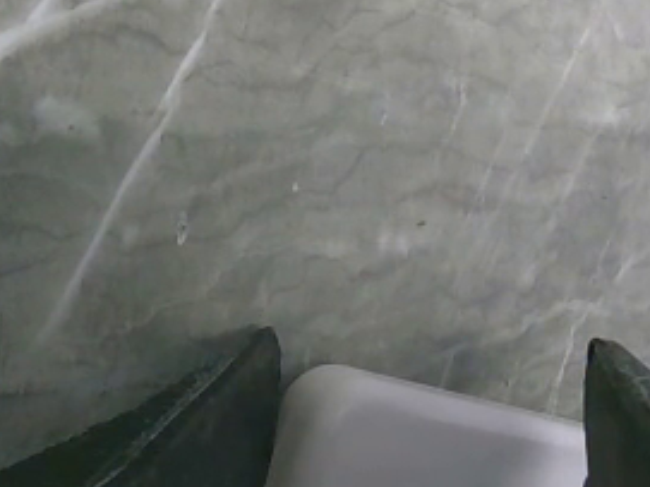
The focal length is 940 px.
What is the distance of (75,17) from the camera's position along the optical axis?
0.132m

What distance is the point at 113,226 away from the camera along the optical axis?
0.140 m

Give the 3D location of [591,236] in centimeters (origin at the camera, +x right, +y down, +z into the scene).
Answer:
(5.7, -0.2, 19.5)

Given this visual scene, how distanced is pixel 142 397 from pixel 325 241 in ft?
0.125

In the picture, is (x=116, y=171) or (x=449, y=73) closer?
(x=116, y=171)

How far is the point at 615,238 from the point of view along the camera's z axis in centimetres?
19.9

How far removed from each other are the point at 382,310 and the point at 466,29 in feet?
0.173

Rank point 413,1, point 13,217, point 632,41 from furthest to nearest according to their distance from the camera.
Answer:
point 632,41 > point 413,1 > point 13,217

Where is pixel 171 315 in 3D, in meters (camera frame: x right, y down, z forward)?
(-0.023, 0.011, 0.147)

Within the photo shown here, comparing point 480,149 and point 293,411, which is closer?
point 293,411

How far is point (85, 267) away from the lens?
13.9cm

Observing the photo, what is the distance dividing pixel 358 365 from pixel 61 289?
5.4cm

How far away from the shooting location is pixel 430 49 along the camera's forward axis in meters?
0.164

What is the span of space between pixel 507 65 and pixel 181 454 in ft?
0.335

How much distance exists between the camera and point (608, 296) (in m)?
0.201

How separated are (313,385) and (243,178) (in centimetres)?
3.4

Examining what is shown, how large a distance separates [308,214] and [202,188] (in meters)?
0.019

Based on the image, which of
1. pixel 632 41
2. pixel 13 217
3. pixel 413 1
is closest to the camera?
pixel 13 217

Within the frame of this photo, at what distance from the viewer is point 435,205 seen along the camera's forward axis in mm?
171

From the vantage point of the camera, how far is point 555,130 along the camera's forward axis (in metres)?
0.184

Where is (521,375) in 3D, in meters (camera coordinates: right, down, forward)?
(0.041, 0.027, 0.190)

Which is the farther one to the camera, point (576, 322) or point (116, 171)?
point (576, 322)

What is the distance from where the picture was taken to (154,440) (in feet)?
0.339
